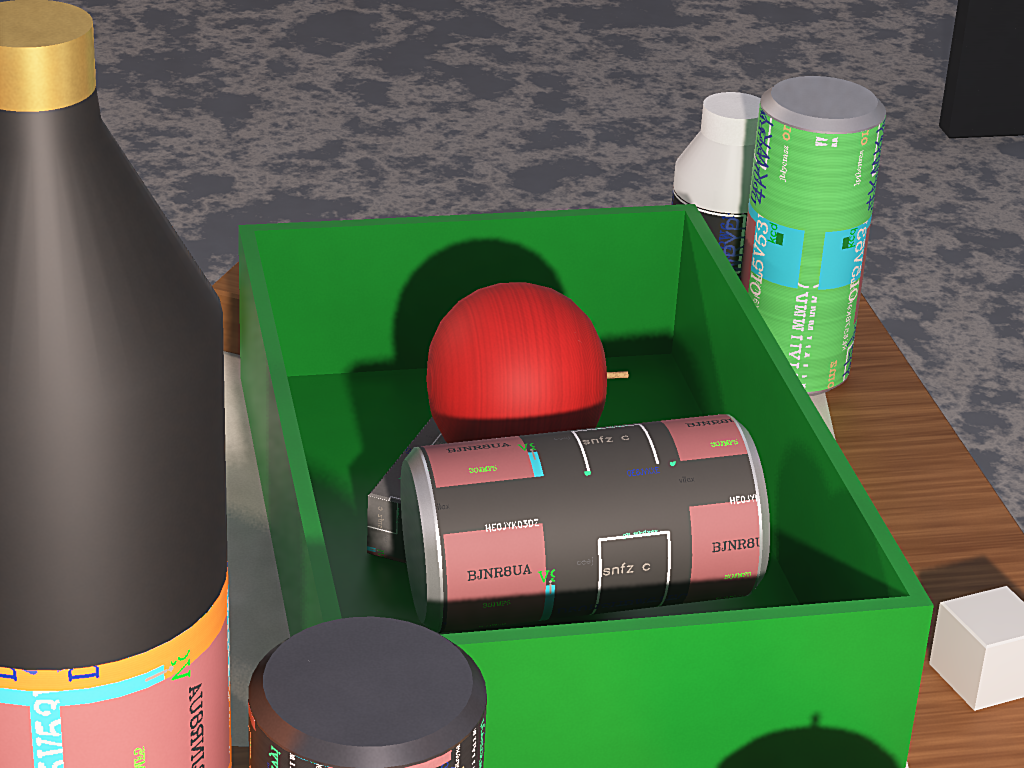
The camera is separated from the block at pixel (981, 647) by 82.1 centimeters.
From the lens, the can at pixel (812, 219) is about 97.1 centimeters away.
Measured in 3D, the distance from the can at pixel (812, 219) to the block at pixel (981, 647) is 22.5 centimeters.
